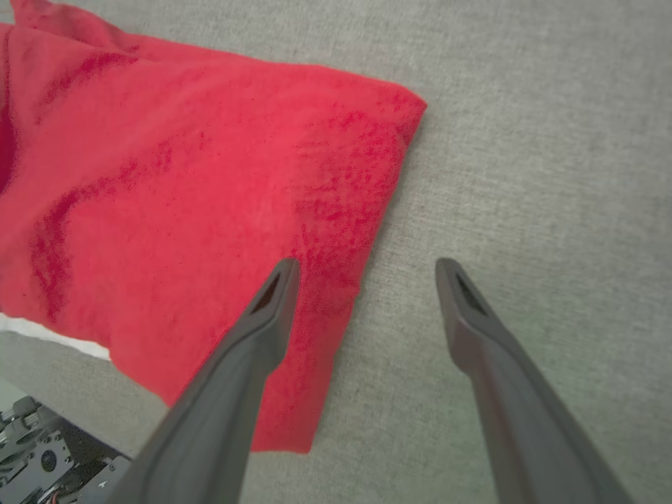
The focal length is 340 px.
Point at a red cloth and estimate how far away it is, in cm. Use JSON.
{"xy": [182, 189], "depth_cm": 14.6}
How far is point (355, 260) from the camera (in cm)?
13.9
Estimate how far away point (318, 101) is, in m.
0.136
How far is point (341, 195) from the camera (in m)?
0.134
